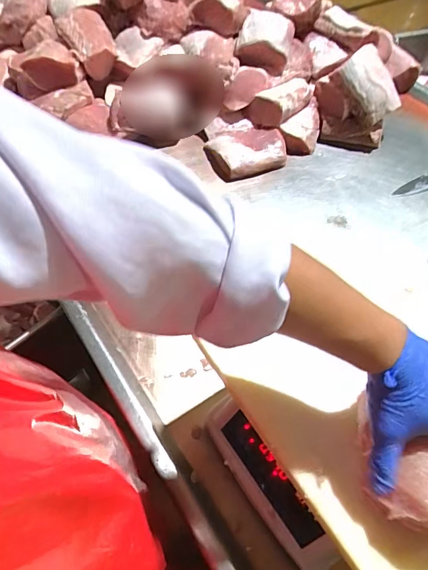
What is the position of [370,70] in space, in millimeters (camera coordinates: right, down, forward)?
(348, -475, 892)

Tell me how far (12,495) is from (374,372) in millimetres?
275

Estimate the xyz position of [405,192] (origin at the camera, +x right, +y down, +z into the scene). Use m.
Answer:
(0.432, -0.209, 0.906)

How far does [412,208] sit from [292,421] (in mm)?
647

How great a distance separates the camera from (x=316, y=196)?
2.904ft

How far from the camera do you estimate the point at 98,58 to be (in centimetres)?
94.3

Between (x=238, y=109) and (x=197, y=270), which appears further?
(x=238, y=109)

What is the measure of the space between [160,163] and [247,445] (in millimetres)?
386

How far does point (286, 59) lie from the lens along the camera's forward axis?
0.943 metres

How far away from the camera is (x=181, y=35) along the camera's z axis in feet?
3.222

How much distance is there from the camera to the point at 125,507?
0.319 m

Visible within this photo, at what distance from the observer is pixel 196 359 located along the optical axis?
655 mm

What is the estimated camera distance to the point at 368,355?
330mm

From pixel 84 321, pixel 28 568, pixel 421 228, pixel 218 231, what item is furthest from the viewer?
pixel 421 228

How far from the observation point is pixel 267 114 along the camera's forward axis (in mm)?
929

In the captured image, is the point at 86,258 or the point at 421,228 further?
the point at 421,228

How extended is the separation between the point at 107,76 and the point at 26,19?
248 millimetres

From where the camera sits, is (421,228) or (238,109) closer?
(421,228)

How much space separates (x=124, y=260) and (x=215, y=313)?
0.270 ft

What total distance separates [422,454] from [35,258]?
35.1 centimetres

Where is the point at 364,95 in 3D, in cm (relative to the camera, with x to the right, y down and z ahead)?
(33.7, -42.6, 90.4)

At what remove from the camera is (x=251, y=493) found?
19.91 inches

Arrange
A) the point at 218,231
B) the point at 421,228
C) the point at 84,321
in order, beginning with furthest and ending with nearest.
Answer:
the point at 421,228 > the point at 84,321 > the point at 218,231
